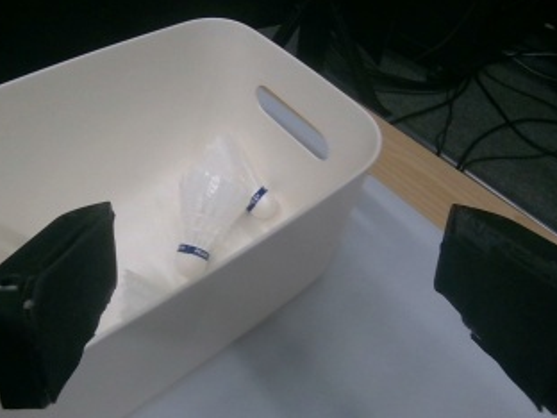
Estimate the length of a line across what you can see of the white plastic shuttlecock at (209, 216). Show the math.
True size ≈ 5.3 cm
Edges: (181, 198), (227, 229)
Apparent size = √((227 − 181)² + (229 − 198)²) = 55 px
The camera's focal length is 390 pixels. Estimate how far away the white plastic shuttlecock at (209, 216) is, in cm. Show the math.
Depth = focal length × true size ÷ apparent size = 390 × 5.3 ÷ 55 = 37.6 cm
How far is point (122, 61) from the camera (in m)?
0.278
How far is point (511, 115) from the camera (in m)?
1.375
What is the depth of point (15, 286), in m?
0.059
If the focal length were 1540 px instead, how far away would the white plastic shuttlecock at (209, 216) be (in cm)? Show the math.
Depth = focal length × true size ÷ apparent size = 1540 × 5.3 ÷ 55 = 148.4 cm
